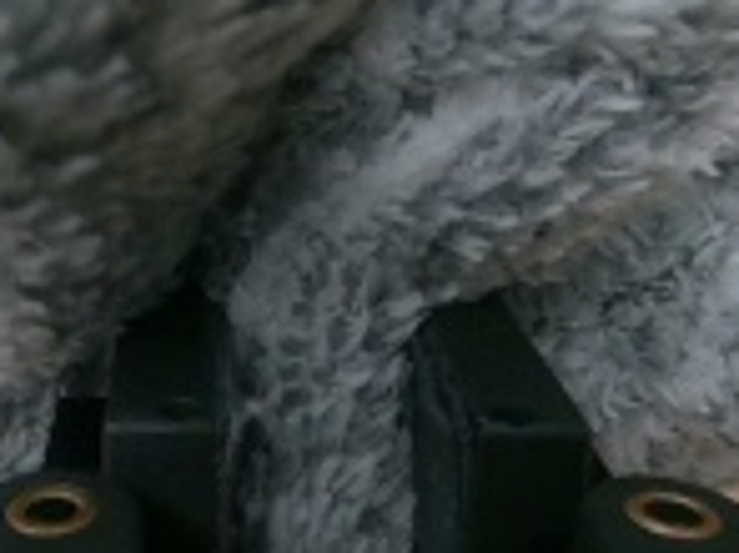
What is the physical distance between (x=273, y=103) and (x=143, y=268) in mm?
17

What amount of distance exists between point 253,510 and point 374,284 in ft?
0.067

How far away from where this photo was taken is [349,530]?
8.6cm

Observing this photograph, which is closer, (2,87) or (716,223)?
(2,87)

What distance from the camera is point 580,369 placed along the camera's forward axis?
10.2 cm

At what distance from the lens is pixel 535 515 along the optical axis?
0.078m

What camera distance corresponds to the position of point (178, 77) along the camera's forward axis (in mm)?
75

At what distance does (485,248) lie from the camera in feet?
0.290

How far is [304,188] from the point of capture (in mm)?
88

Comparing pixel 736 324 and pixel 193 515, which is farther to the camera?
pixel 736 324

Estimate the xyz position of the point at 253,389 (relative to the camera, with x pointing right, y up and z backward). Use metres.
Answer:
(-0.010, -0.009, -0.088)

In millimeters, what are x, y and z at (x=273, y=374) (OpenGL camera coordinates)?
(-8, -8, -88)

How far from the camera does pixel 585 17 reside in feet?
0.268

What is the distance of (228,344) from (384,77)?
24 millimetres

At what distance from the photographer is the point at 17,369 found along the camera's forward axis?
83 mm

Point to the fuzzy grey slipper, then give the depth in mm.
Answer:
(434, 72), 84 mm
